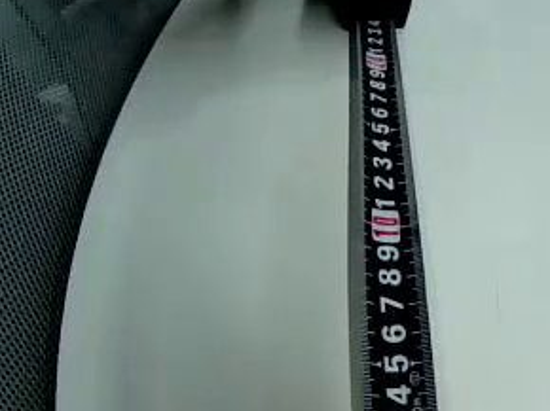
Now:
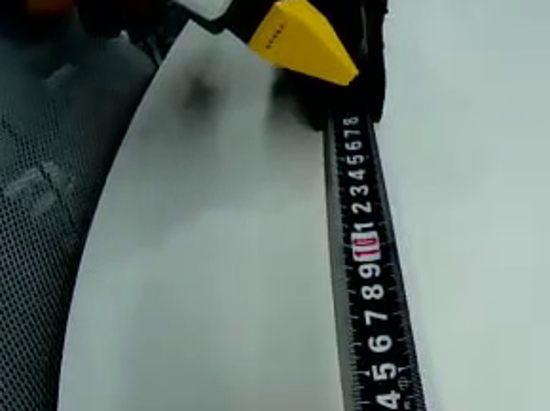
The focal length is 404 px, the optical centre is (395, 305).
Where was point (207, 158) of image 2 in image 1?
[238, 52]
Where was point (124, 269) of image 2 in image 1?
[148, 142]
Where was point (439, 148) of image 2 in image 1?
[454, 57]
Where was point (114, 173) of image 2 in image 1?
[144, 66]
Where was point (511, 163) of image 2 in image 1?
[519, 77]
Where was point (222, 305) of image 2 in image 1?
[243, 167]
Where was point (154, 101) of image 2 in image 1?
[186, 9]
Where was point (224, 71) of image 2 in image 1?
out of view
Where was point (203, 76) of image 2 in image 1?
out of view
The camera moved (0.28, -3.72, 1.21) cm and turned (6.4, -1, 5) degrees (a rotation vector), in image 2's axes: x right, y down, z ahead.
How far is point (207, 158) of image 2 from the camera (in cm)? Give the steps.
In image 1: (238, 52)
Lens distortion: too large to triangulate
Depth by eye ≈ 19.6 cm
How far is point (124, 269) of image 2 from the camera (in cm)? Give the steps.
In image 1: (148, 142)
Lens distortion: too large to triangulate
Depth by eye ≈ 16.9 cm
